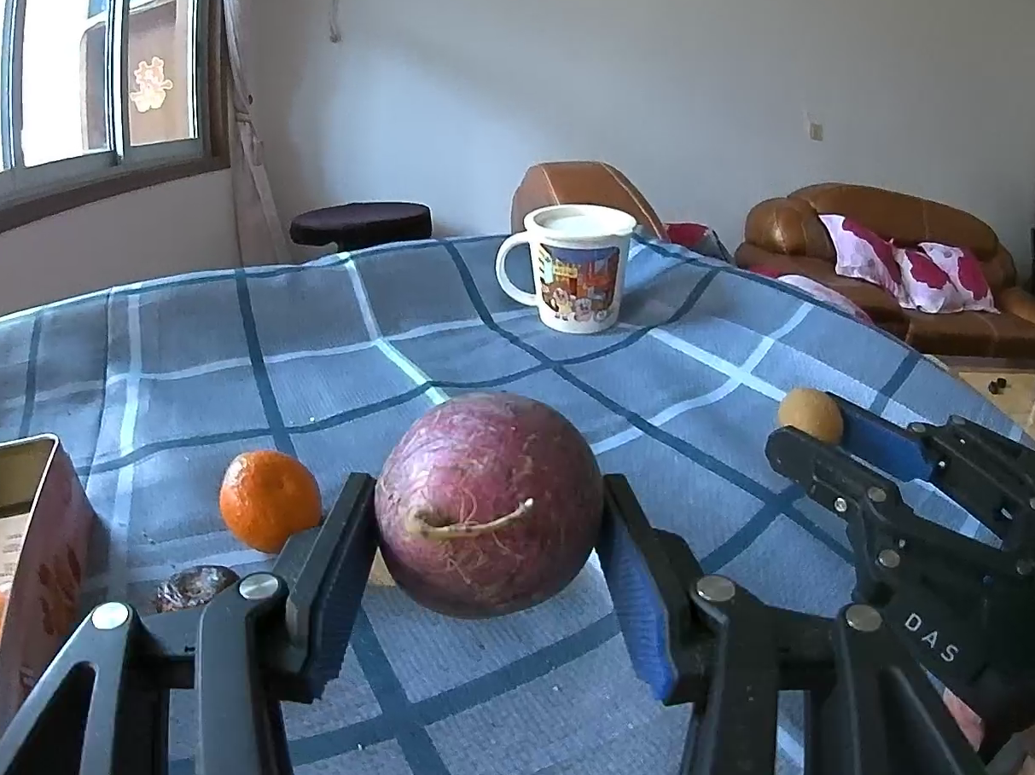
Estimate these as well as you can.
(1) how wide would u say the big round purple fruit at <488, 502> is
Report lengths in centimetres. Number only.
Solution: 4.4
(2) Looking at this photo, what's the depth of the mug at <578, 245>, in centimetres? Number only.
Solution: 41.5
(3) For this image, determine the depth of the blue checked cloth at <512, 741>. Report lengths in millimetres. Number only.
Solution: 136
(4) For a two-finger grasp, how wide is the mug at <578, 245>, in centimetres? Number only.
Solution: 11.6
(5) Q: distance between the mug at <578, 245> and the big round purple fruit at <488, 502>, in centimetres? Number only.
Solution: 35.3
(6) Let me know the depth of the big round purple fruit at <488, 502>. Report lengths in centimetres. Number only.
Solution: 8.9
